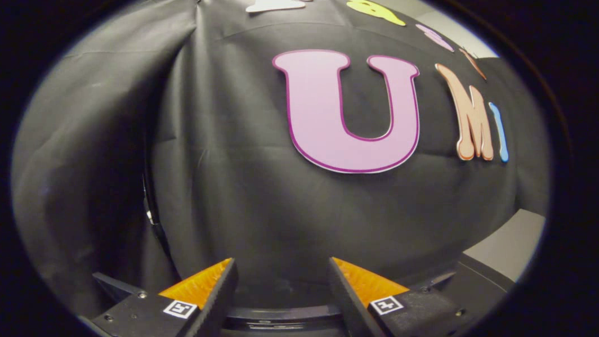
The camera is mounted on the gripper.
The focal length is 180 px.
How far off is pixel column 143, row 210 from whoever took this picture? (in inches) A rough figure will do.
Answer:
10 in
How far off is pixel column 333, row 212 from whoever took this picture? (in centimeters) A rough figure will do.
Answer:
33 cm
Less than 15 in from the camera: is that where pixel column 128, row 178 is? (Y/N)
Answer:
Y
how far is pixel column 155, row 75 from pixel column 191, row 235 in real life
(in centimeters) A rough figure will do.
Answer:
36 cm
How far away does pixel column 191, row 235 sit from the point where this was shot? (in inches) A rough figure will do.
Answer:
11 in
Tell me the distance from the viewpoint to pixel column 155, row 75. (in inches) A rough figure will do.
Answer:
8 in
